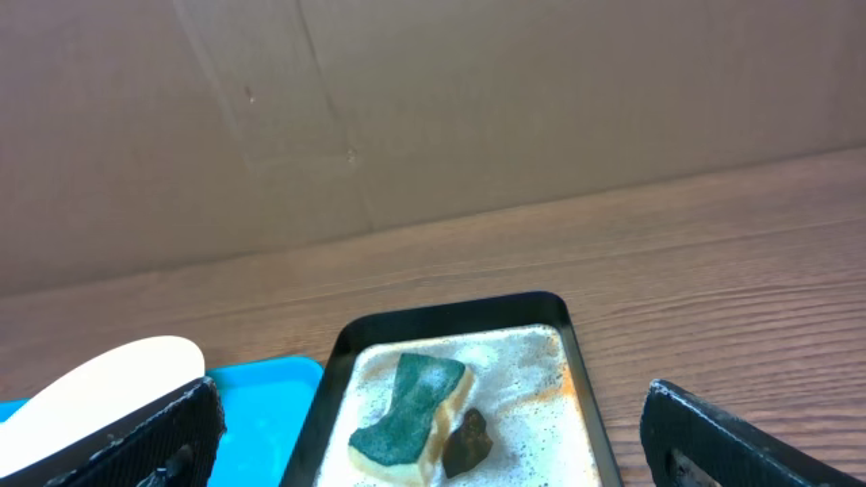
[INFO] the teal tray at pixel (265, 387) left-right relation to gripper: left
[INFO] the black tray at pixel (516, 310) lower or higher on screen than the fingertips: higher
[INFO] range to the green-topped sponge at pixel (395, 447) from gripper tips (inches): 7.6
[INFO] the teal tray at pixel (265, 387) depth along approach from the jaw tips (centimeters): 22.6
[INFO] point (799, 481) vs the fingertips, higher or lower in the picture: lower
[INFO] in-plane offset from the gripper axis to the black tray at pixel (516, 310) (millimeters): right: 71 and down: 132
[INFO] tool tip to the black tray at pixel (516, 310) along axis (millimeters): 238
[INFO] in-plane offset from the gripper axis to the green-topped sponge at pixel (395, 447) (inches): left: 0.8 and down: 6.0
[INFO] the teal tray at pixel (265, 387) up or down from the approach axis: down
